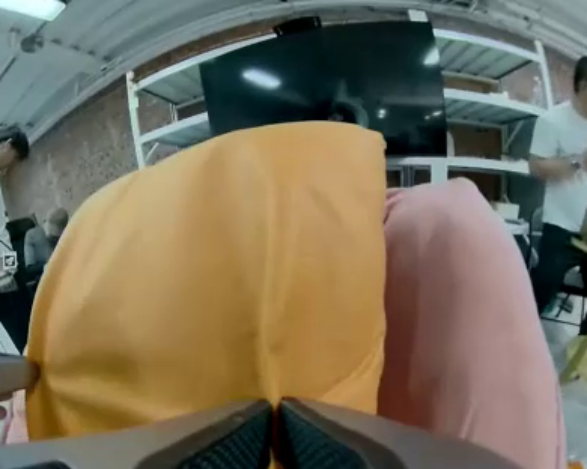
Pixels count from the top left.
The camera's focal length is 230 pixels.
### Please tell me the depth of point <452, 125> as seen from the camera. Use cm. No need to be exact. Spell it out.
One hundred seventy centimetres

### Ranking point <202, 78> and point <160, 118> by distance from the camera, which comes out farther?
Point <160, 118>

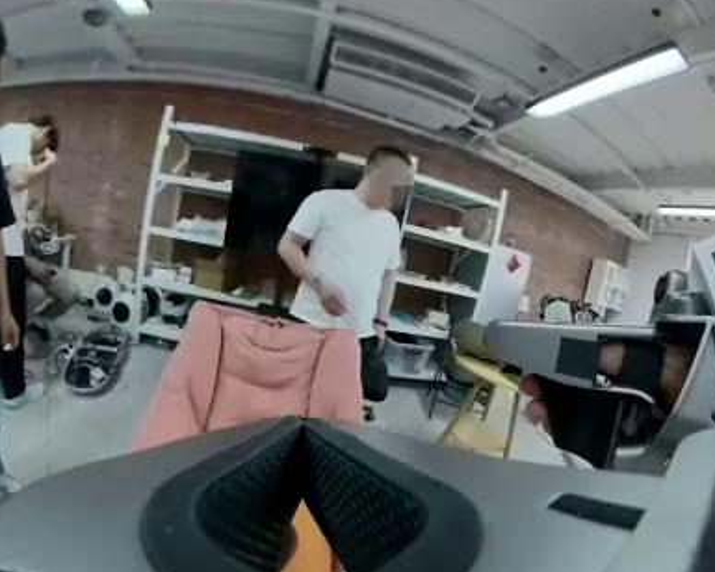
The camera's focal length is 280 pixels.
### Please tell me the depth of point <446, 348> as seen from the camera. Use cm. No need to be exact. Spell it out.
Two hundred fifty-six centimetres

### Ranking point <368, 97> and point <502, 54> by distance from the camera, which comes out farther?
Point <368, 97>

